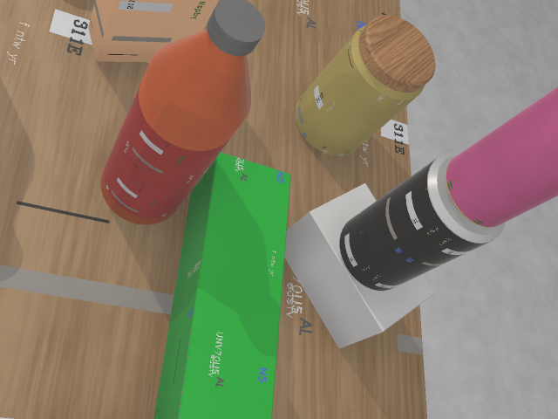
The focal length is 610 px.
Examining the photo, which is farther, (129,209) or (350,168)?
(350,168)

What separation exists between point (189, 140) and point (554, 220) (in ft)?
5.43

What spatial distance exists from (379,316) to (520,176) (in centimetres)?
18.2

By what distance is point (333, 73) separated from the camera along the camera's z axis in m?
0.55

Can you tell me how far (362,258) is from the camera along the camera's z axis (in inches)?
18.18

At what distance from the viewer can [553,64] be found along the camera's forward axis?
2.12 metres

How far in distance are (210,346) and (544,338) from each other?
1406mm

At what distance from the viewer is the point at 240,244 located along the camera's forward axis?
0.46m

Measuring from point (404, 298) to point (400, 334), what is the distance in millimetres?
83

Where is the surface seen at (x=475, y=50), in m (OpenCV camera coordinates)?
(0.633, -0.512, 1.950)

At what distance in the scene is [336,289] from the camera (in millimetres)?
505

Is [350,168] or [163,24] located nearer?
[163,24]

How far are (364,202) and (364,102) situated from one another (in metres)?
0.09

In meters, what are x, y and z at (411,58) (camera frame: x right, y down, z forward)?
(0.114, -0.130, 0.522)

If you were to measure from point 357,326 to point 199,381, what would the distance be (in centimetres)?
15.5

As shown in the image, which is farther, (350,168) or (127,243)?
(350,168)

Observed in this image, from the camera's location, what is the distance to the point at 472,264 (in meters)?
1.57

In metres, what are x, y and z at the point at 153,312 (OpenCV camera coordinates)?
(-0.098, 0.081, 0.476)

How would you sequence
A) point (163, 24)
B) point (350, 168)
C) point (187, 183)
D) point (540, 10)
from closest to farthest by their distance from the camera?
point (187, 183) < point (163, 24) < point (350, 168) < point (540, 10)

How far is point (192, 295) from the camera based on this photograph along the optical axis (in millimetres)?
436

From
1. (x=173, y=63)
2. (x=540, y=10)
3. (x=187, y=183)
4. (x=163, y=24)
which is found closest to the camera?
(x=173, y=63)

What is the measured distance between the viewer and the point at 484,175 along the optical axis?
0.36 meters

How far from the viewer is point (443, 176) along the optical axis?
0.40 metres
